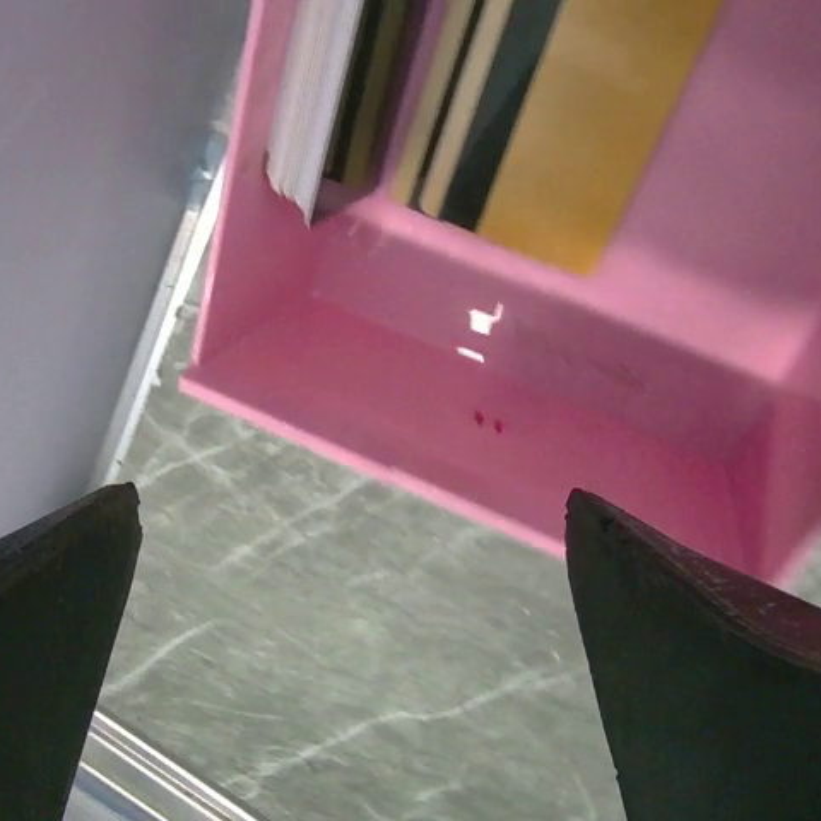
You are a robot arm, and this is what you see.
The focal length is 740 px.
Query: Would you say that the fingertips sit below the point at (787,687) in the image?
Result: no
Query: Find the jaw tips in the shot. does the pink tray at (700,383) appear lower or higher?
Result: higher
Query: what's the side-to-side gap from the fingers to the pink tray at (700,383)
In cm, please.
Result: right: 10 cm
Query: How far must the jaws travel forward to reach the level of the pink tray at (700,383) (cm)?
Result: 6 cm
